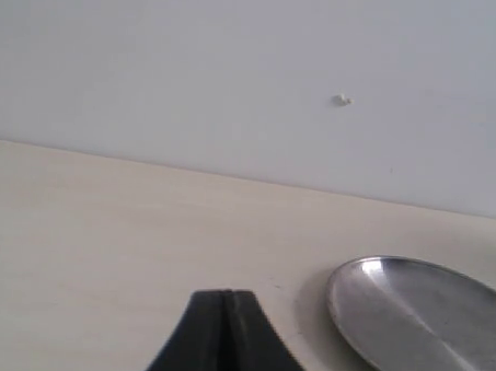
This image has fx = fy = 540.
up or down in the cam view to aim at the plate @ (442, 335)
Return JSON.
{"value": "down"}
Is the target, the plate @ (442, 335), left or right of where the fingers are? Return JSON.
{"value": "right"}
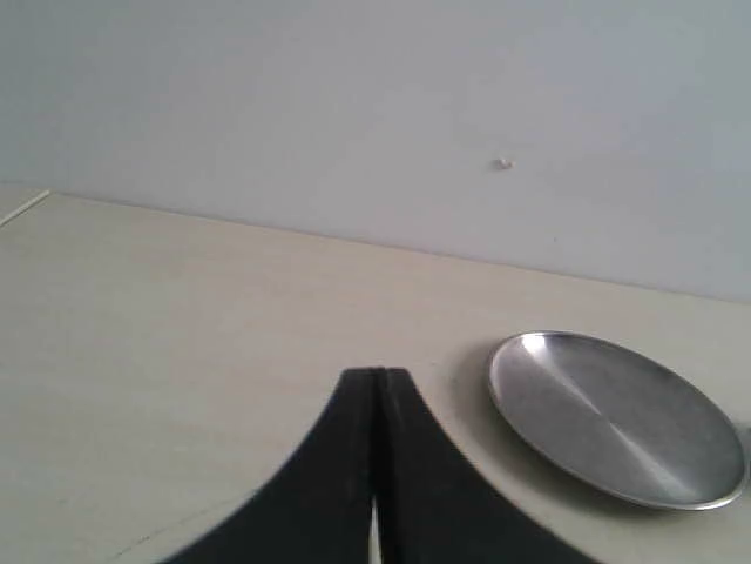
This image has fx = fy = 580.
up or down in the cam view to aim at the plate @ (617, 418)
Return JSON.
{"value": "down"}
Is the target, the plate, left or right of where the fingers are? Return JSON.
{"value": "right"}
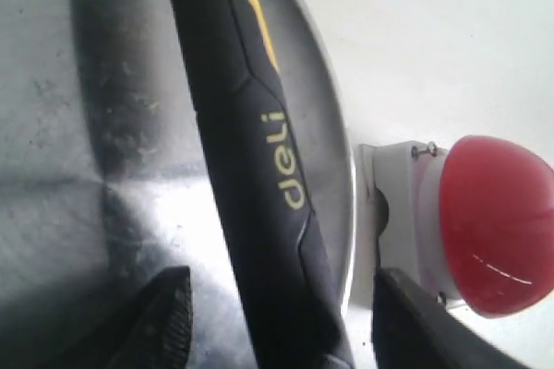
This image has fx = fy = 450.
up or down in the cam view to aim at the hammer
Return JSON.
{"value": "up"}
